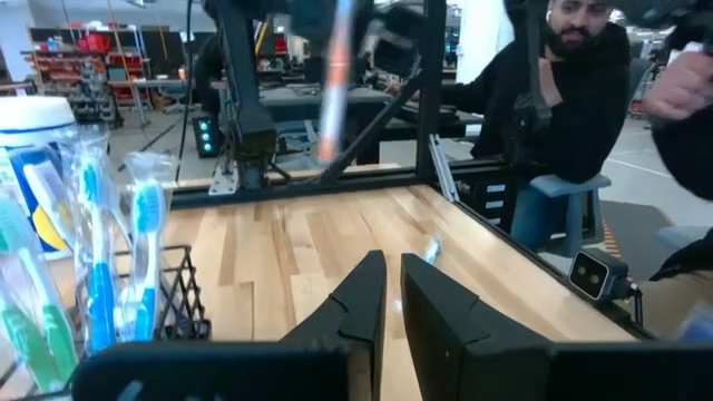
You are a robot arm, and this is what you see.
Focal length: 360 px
(1) Tell me which way, left or right, the TCP should go for the blue-bristled toothbrush seen at column 18, row 244.
1: right
2: left
Solution: 2
(2) How far from the camera would you say the blue-bristled toothbrush seen at column 18, row 244 is?
1: 394 millimeters
2: 190 millimeters
Solution: 2
